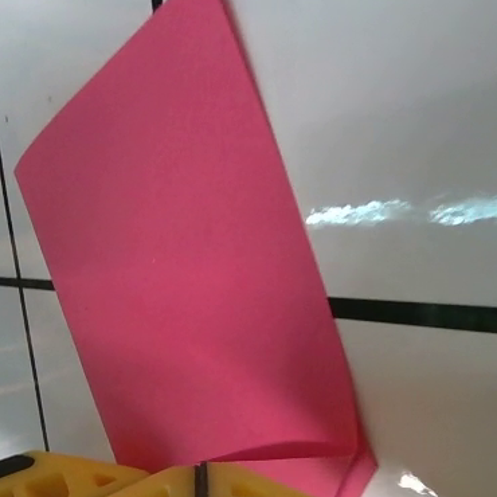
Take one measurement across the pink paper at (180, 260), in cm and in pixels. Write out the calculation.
Actual size ≈ 10.2 cm
Opposite edges: (111, 60), (249, 458)
Apparent size = √((249 - 111)² + (458 - 60)²) = 421 px
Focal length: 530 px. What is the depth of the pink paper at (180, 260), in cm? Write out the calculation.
Depth = focal length · actual size / apparent size = 530 · 10.2 / 421 = 12.8 cm
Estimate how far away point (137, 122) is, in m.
0.13
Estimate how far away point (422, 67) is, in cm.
7.7
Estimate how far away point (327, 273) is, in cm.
9.6
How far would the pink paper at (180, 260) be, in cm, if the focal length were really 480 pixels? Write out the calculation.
Depth = focal length · actual size / apparent size = 480 · 10.2 / 421 = 11.6 cm
